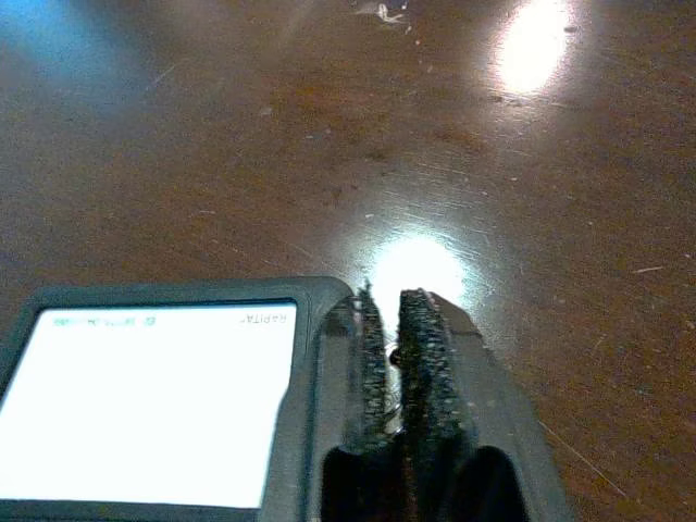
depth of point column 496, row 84 The camera is 0.160 m from point column 496, row 84.
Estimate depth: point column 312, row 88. Somewhere near 0.175 m.
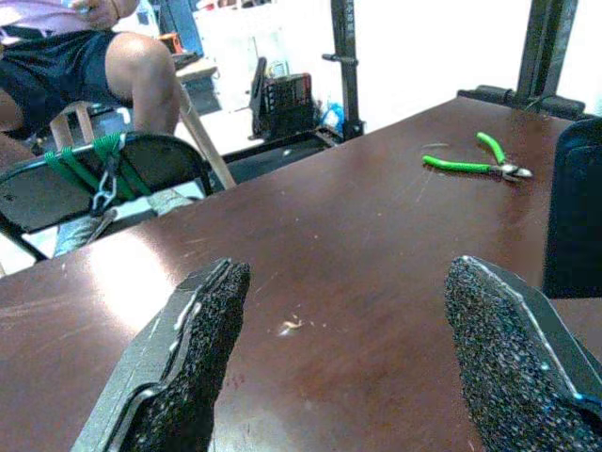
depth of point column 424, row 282 The camera is 0.324 m from point column 424, row 282.
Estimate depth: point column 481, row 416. Somewhere near 0.080 m.
